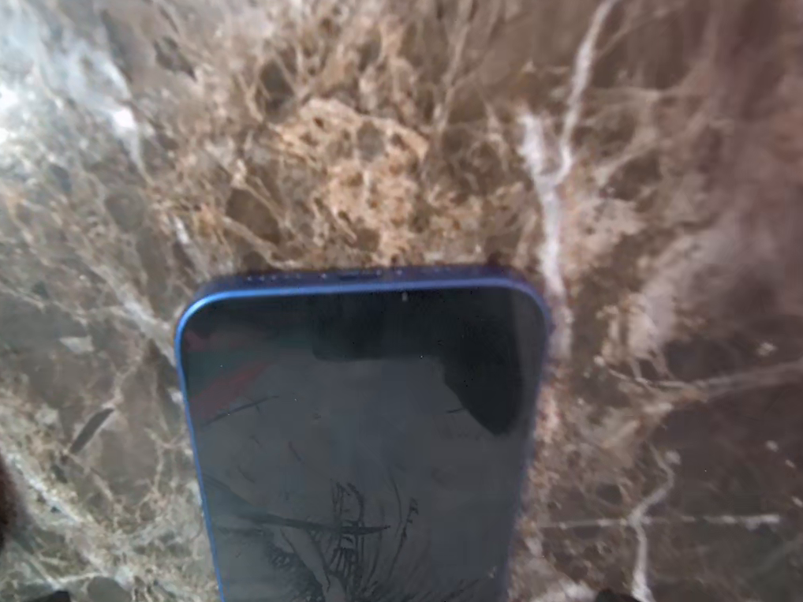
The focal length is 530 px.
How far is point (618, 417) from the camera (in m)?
0.12
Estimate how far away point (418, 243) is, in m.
0.10
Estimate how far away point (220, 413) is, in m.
0.11
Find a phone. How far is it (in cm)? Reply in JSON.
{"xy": [359, 381], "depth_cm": 10.9}
